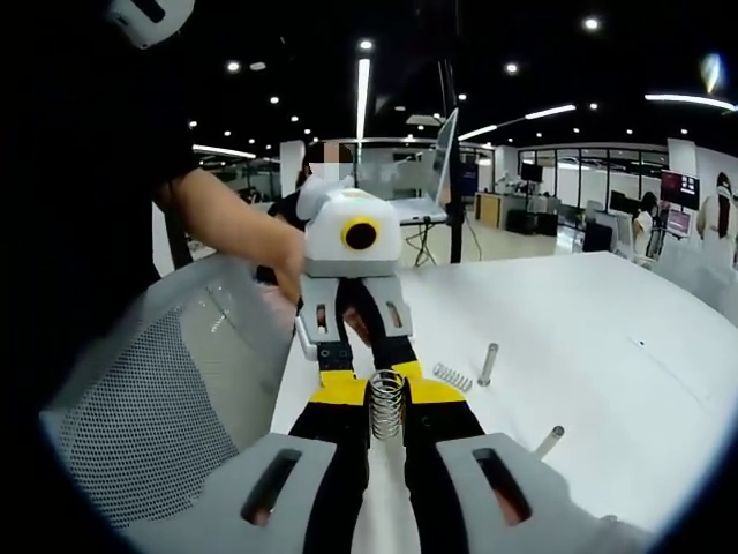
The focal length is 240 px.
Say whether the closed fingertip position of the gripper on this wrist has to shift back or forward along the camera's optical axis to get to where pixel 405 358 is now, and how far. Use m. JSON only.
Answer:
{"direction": "forward", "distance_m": 0.033}

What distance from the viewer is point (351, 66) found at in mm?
2673

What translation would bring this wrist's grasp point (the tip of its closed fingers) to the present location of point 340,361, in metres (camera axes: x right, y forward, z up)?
(-0.028, 0.022, 0.004)

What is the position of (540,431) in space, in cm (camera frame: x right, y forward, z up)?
(16.7, 17.0, -16.5)

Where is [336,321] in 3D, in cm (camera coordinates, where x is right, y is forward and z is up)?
(-3.0, 16.9, -3.5)

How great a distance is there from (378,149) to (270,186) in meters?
2.68

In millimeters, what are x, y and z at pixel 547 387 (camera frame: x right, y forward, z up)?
(208, 225, -143)

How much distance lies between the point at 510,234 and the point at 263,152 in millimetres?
5976

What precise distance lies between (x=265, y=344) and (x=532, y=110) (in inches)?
213.24

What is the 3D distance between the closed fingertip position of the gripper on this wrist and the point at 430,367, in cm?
19.0

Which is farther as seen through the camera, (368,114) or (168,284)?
(368,114)

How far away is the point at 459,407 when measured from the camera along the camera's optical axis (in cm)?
7.5

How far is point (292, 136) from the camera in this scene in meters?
5.08

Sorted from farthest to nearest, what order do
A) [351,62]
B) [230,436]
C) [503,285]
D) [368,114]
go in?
1. [368,114]
2. [351,62]
3. [503,285]
4. [230,436]

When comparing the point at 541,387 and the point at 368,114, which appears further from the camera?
the point at 368,114

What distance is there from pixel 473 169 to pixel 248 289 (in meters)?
6.18

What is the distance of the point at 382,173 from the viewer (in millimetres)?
5330

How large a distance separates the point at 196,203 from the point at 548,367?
0.52 meters

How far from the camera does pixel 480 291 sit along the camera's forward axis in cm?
49.5

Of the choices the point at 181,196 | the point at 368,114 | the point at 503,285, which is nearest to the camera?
the point at 181,196

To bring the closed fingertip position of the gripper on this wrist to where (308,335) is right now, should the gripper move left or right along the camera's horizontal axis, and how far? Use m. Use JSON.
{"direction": "left", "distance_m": 0.052}

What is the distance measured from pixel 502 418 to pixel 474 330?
174 millimetres

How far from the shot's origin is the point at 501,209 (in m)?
4.60

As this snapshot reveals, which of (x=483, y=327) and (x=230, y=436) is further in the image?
(x=483, y=327)

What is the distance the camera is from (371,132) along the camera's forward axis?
5.24m

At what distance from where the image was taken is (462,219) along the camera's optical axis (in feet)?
2.29

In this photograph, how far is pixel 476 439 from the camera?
0.05 m
